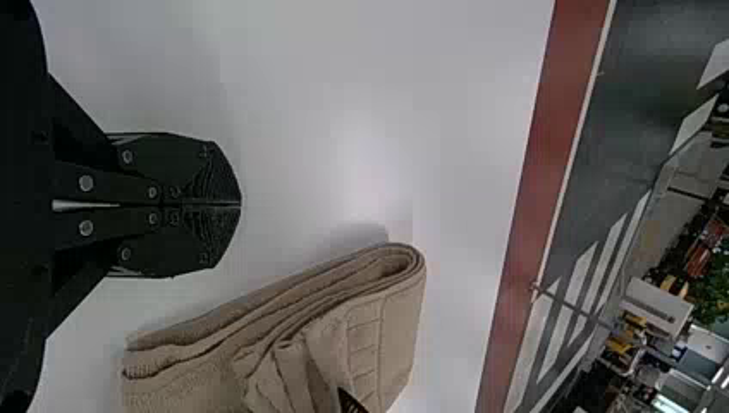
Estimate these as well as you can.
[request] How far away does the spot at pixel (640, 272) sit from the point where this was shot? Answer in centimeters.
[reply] 760 cm
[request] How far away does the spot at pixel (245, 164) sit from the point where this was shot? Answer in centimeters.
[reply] 23 cm
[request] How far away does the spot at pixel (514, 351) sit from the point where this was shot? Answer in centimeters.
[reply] 390 cm
